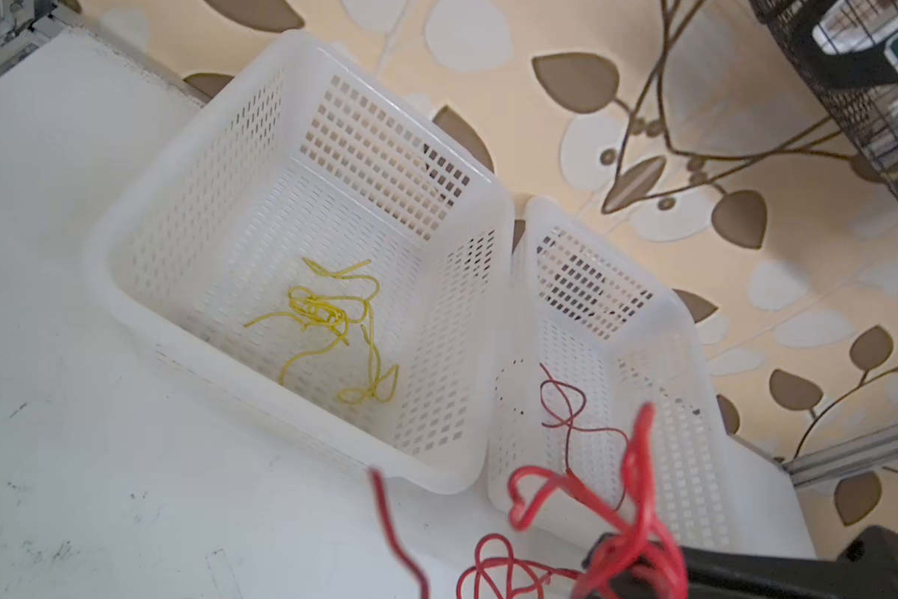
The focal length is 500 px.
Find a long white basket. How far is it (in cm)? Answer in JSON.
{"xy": [303, 168], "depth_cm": 52.0}
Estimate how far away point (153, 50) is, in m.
0.510
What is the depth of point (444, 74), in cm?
48.3
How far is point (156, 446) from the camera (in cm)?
33.2
